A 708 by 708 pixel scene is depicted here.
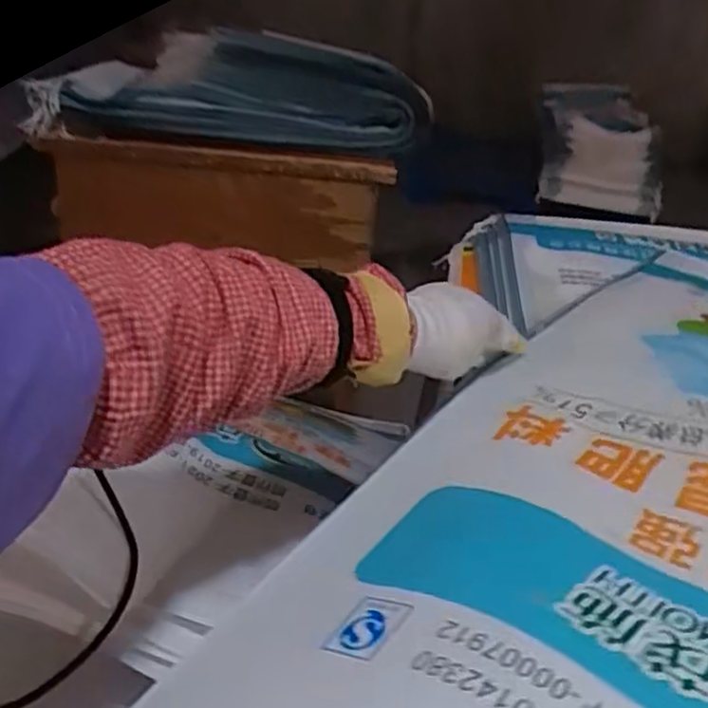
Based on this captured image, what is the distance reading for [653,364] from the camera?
61.5 centimetres

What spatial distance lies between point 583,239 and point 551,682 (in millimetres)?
764

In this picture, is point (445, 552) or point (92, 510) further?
point (92, 510)

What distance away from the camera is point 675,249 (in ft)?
3.308

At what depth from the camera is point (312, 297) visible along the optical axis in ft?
1.389

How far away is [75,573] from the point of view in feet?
1.507

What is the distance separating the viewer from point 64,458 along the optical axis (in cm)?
28.3

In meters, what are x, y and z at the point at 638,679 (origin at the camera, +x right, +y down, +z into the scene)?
(0.125, 0.143, 0.324)

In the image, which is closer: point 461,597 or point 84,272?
point 84,272

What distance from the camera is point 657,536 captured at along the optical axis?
423 millimetres

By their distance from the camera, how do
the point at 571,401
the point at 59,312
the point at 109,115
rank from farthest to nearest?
the point at 109,115
the point at 571,401
the point at 59,312

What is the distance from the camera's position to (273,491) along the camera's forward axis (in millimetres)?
622

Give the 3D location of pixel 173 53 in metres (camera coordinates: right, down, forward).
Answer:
(-0.304, -0.505, 1.241)

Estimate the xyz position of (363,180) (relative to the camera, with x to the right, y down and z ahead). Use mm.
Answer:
(16, -277, 1181)

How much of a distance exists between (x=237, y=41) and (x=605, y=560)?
1.004m

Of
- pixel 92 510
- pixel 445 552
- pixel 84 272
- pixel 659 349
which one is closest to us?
pixel 84 272

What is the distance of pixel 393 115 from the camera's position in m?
1.190

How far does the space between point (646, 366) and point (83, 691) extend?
480 mm

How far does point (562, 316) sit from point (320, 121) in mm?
663

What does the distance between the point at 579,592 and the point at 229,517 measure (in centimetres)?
30.3

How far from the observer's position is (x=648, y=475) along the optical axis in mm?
481

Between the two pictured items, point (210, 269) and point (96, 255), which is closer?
point (96, 255)

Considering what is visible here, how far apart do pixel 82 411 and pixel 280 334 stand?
0.445 ft
